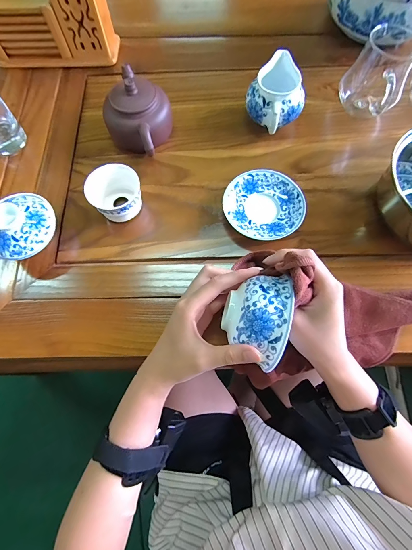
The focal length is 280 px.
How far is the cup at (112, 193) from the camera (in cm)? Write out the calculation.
Edge pixels: (112, 163), (112, 222)
Real size ≈ 7.5 cm
Size in the image = 222 - 163 = 59 px
Distance from the camera = focal length · real size / size in the image = 280 · 7.5 / 59 = 35.6 cm
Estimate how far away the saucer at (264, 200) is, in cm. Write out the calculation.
Edge pixels: (221, 205), (306, 205)
Real size ≈ 11.2 cm
Size in the image = 306 - 221 = 85 px
Distance from the camera = focal length · real size / size in the image = 280 · 11.2 / 85 = 36.9 cm
